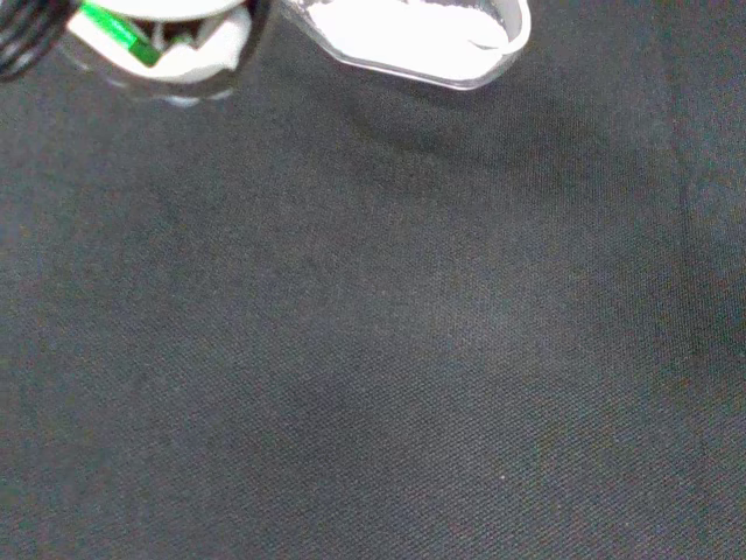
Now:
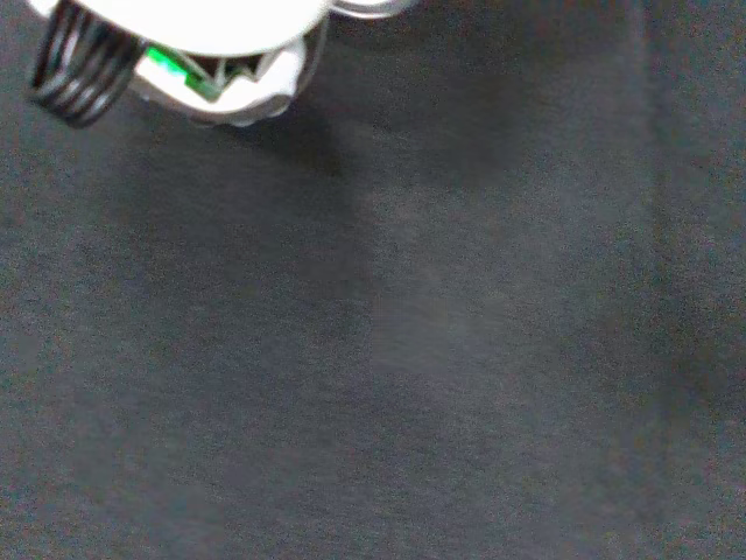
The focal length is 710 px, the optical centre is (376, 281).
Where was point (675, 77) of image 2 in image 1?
[695, 112]
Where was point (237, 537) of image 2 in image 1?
[424, 430]
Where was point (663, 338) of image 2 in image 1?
[692, 301]
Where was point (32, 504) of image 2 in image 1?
[303, 412]
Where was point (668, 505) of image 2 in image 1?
[698, 409]
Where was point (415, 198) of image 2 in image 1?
[513, 213]
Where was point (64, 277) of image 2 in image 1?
[299, 277]
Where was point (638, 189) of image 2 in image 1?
[670, 197]
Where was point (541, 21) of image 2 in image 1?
[593, 77]
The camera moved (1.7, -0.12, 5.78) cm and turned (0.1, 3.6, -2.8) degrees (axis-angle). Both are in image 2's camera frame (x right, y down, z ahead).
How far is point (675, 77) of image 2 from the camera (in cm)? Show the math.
Match in image 1: (695, 112)
Lens distortion: small
Without the rotation = (695, 112) rotated by (-0.1, -3.6, 2.8) degrees = (650, 132)
Parallax in y = 132 - 77 = 55 px
Pixels from centre = 132 - 281 = -149 px
Depth = (focal length * move down - pixels from centre * move ahead) / parallax = (710 * (-0.12) - (-149) * 5.78) / 55 = (-85.2 - (-861.22)) / 55 = 776.02 / 55 = 14.1 cm
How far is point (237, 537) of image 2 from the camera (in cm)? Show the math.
Match in image 1: (424, 430)
Lens distortion: small
Without the rotation = (424, 430) rotated by (-0.1, -3.6, 2.8) degrees = (372, 432)
Parallax in x = 372 - 237 = 135 px
Pixels from centre = 372 - 376 = -4 px
Depth = (focal length * move right - pixels from centre * move ahead) / parallax = (710 * 1.7 - (-4) * 5.78) / 135 = (1207 - (-23.12)) / 135 = 1230.12 / 135 = 9.1 cm
